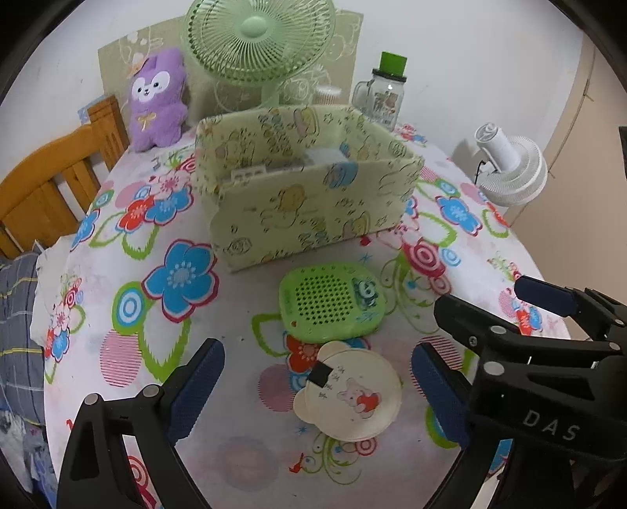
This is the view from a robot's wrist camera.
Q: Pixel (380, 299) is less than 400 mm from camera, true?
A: yes
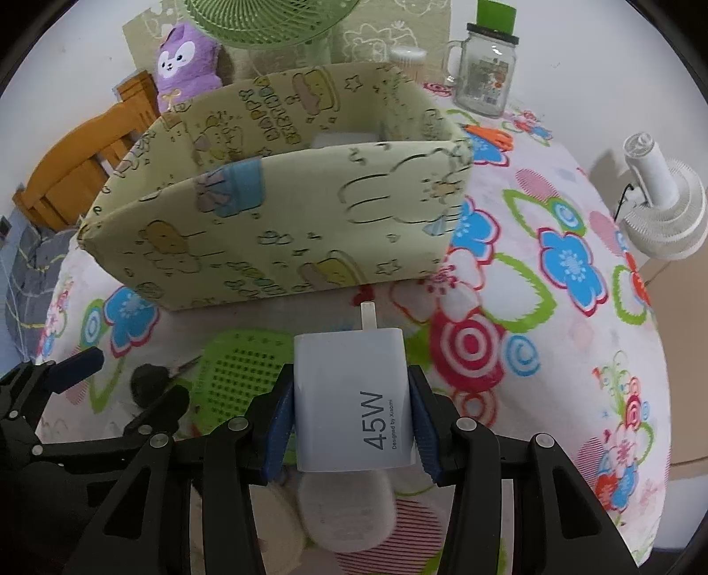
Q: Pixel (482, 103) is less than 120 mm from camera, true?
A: no
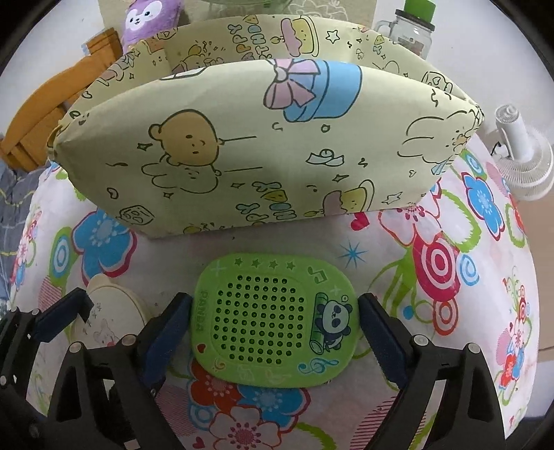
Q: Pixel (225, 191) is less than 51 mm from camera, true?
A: no
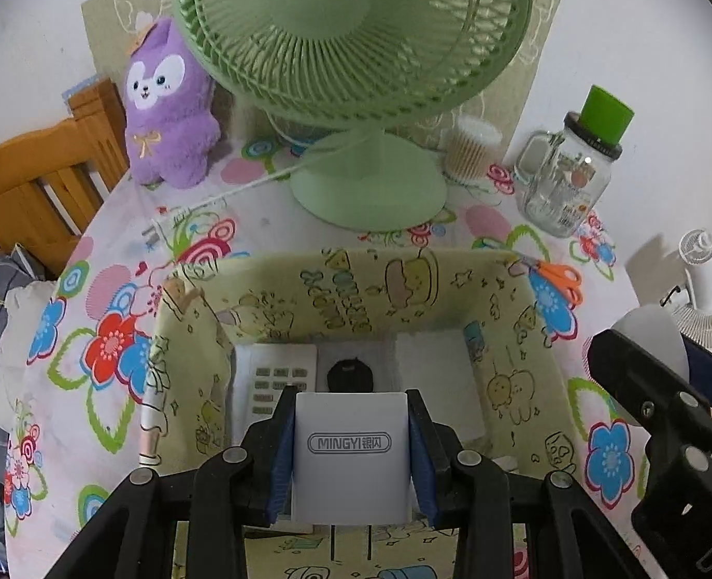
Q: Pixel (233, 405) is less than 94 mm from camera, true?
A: no
